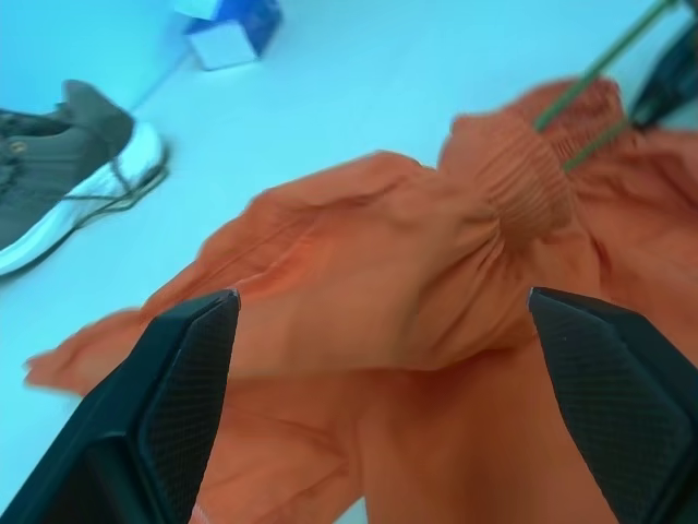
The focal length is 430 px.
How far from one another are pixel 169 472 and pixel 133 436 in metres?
0.011

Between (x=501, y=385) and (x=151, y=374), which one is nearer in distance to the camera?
(x=151, y=374)

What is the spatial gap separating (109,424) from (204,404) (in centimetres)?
2.4

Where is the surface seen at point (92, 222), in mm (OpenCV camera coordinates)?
(-281, -47, 465)

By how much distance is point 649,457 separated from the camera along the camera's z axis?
6.5 cm

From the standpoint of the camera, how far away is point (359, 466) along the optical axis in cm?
21.9

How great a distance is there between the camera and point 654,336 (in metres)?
0.072

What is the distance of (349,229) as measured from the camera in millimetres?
194

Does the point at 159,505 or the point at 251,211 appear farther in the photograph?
the point at 251,211

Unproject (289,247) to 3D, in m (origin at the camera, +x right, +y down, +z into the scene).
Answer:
(-0.031, -0.009, 0.226)

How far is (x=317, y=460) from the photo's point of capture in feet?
0.736

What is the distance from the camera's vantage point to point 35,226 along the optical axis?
444 millimetres

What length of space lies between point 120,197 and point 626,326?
50.0 centimetres

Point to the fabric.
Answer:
(360,251)

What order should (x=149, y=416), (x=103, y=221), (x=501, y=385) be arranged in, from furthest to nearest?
(x=103, y=221) > (x=501, y=385) > (x=149, y=416)

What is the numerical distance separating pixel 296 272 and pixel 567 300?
0.471ft

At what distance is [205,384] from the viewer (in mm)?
81

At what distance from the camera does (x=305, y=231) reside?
21.9cm
